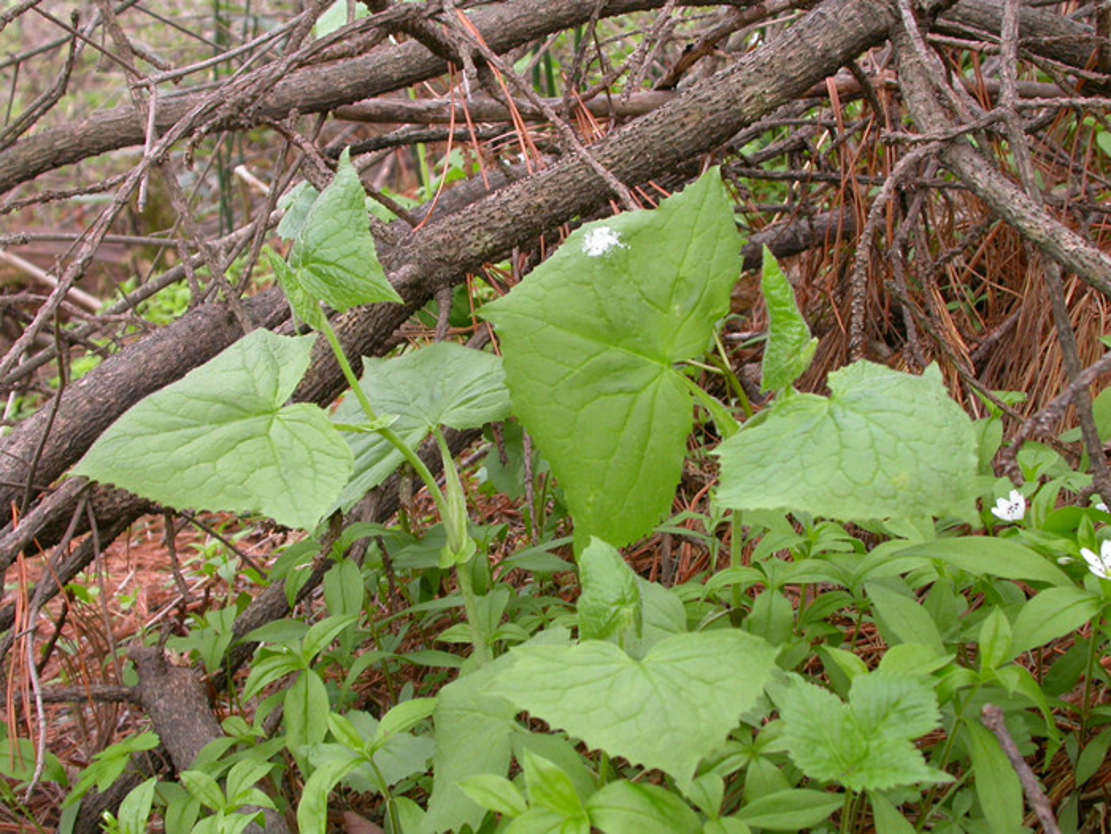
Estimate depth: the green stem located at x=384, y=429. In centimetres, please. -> Roughly 66.7 cm from the viewpoint.
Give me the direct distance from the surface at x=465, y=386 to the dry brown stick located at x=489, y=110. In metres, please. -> About 0.341 m, straight-line.
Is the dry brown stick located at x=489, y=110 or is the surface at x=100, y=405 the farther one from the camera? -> The dry brown stick located at x=489, y=110 is the more distant one.
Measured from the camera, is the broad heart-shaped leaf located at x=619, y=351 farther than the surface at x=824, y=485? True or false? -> true
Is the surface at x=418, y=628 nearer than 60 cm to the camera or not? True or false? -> false
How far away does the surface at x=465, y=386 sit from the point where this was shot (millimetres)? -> About 747 mm.
